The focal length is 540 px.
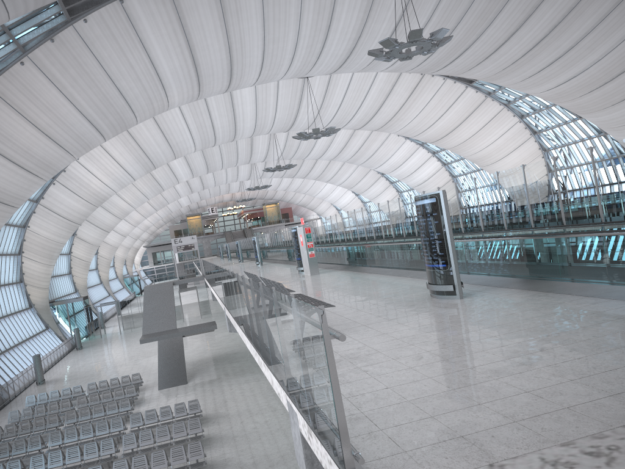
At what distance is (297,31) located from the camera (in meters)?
29.5

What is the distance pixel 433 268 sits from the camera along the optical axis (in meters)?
9.62

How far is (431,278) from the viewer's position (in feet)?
32.1

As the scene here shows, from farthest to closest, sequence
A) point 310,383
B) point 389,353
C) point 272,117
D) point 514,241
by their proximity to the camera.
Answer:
1. point 272,117
2. point 514,241
3. point 389,353
4. point 310,383

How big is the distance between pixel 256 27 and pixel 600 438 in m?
28.0

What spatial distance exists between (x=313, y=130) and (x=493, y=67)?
1370 centimetres

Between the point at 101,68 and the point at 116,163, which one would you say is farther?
the point at 116,163

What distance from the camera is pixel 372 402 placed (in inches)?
183

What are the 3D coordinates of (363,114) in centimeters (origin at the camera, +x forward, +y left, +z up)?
(5116, -482, 1134)

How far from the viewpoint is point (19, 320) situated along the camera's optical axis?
40833mm

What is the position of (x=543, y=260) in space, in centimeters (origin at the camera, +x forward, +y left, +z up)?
(864, -369, -41)

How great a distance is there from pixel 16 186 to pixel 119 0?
11.6 metres

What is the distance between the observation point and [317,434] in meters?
4.09

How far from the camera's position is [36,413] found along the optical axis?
2411 cm

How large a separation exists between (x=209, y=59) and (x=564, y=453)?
28.9 meters

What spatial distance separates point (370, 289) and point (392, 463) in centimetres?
931

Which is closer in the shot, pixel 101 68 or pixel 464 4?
pixel 101 68

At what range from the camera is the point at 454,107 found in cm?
5052

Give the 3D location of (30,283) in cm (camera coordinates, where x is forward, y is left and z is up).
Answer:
(4483, 2338, -407)

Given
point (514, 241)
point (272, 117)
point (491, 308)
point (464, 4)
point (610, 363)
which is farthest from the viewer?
point (272, 117)

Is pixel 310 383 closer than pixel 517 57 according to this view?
Yes

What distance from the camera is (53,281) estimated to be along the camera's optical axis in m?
54.3

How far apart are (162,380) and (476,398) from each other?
26.0 metres
